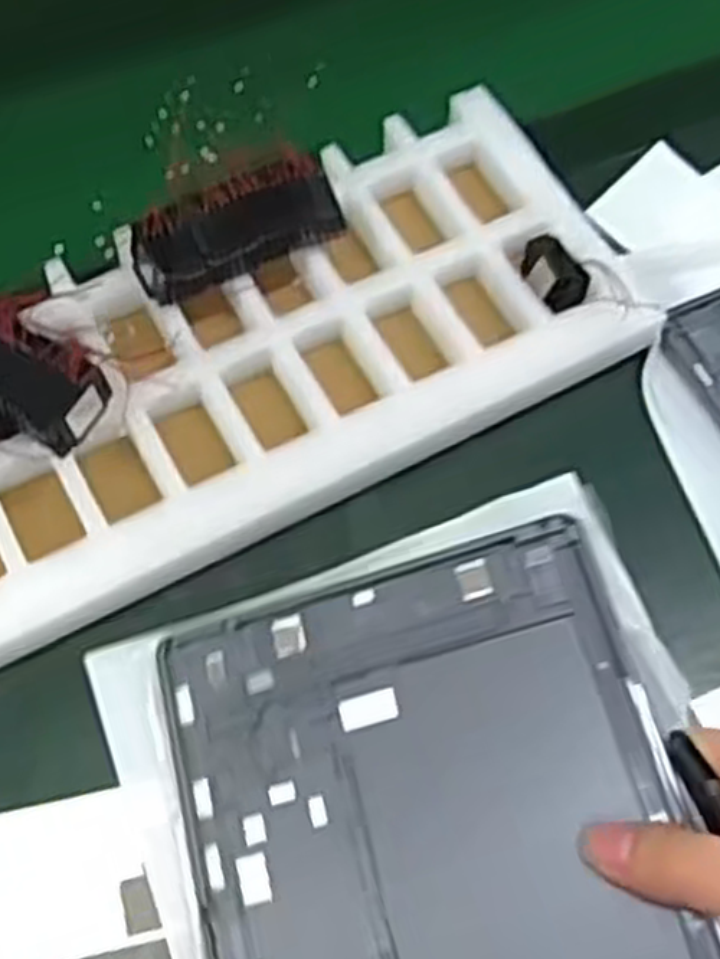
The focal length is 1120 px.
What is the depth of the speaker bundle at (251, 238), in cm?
48.6
